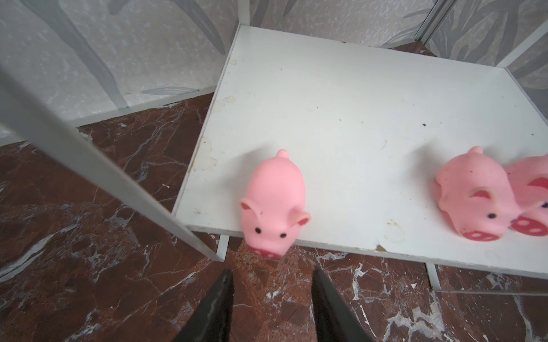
In the depth comparison of the lone pig at 274,207 and the spot at pixel 204,87, the closer one is the lone pig at 274,207.
Straight-line distance, the lone pig at 274,207 to the spot at pixel 288,177: 0.016 meters.
The image puts the spot at pixel 298,152 at a depth of 0.133 meters.
The extra depth of the spot at pixel 163,14 over the spot at pixel 215,135 is 0.160 meters.
Going straight from the spot at pixel 215,135 to the spot at pixel 163,14 covers 0.286 meters.
The z-distance from the camera to the spot at pixel 288,177 is 0.096 meters.
